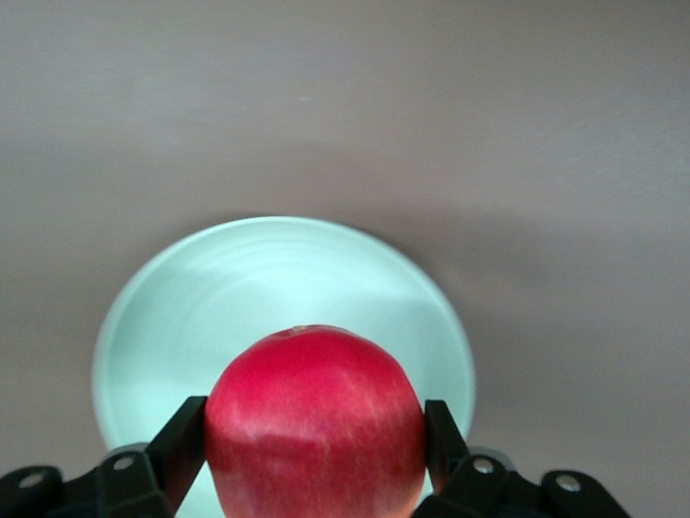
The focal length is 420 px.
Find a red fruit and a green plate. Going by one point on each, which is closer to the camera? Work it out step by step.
Red fruit: pixel (315, 422), depth ≈ 12.2 cm
Green plate: pixel (281, 271), depth ≈ 25.3 cm
Compare the depths: 12.2 < 25.3
Closer to the camera: red fruit
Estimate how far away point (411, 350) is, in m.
0.262
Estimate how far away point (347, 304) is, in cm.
25.9
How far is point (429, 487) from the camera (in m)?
0.157
